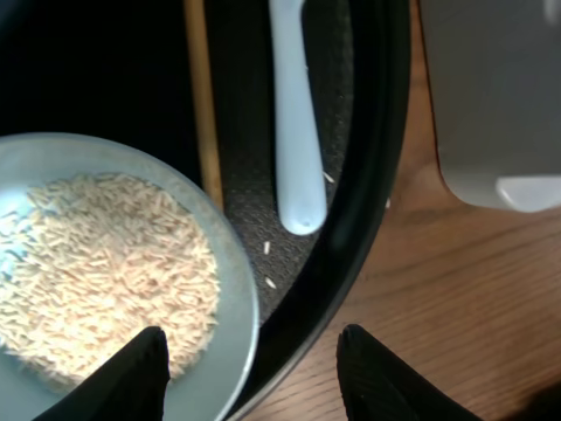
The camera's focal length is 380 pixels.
**What depth would a depth sensor at the camera report for point column 430, row 150? (Unit: centimeters)**
19.1

**Could you check if point column 138, row 206 is closer to the camera than 9 cm?**
no

**How far is point column 15, row 302 away from point column 248, row 192? (Unit: centimeters)**
10.3

**Distance of point column 299, row 131 from the lens? (Unit: centimeters)**
15.9

**I'm wondering how far point column 459, row 30 is from point column 139, row 219. (Unit: centimeters)**
15.0

**From this vantage point, how far off is point column 15, row 302? (Unit: centimeters)**
14.1

